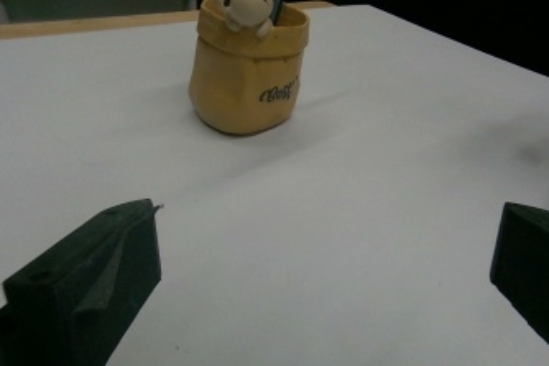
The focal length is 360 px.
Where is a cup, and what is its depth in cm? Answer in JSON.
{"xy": [245, 82], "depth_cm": 23.7}
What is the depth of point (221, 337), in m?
0.152
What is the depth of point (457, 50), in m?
0.523
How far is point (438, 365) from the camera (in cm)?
15.8
